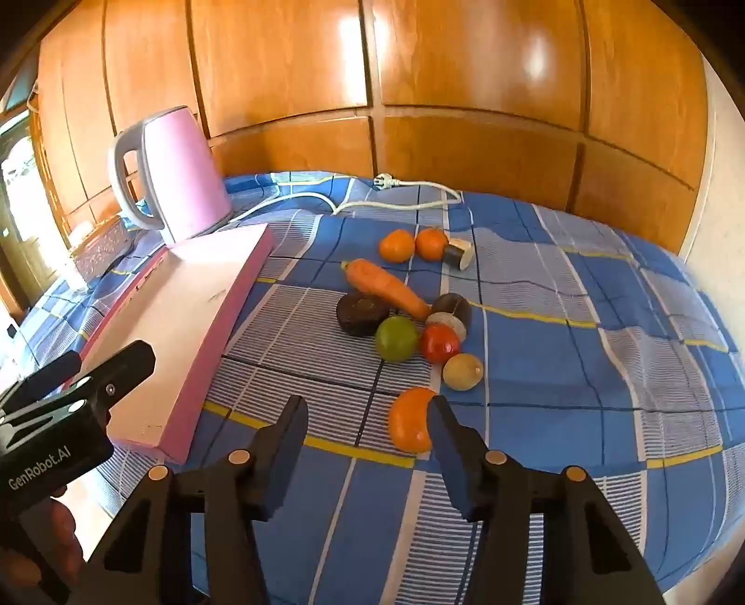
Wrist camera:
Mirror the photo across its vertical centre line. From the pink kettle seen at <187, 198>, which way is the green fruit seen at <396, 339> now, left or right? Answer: left
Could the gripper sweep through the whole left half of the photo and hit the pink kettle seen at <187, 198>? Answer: yes
